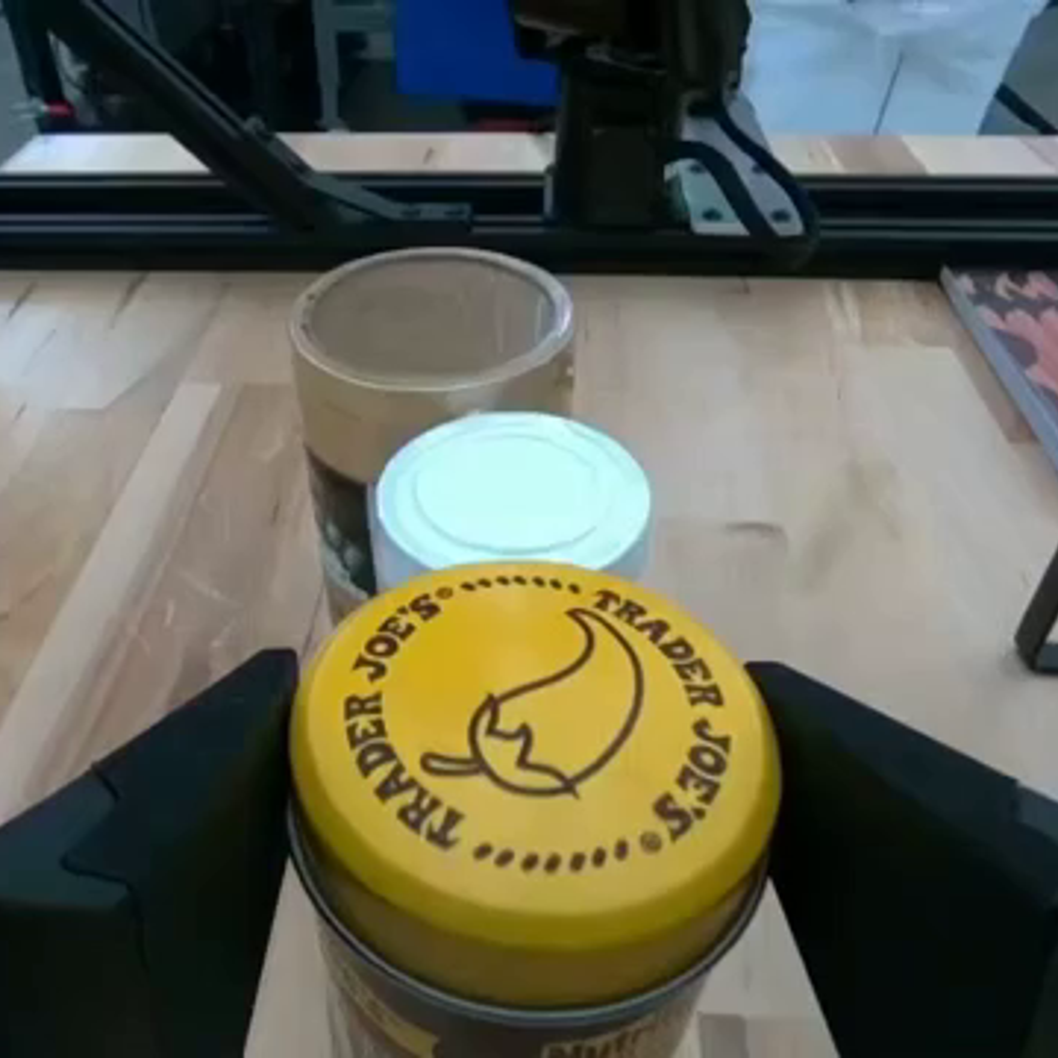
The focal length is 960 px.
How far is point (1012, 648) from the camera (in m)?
0.266
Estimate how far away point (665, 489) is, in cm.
32.3
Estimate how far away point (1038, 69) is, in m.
2.867
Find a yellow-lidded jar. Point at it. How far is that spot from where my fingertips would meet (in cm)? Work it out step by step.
Where the fingertips would meet: at (528, 699), depth ≈ 10.9 cm
Yellow-lidded jar: at (533, 750), depth ≈ 8.8 cm
Forward = object depth - fingertip depth = 8.8 - 10.9 = -2.1 cm
Right of the fingertips ≈ -0.2 cm
Down from the fingertips ≈ 0.1 cm
Distance = sqrt(forward^2 + right^2 + down^2) = sqrt((-2.1)^2 + (-0.2)^2 + 0.1^2) = 2.1 cm
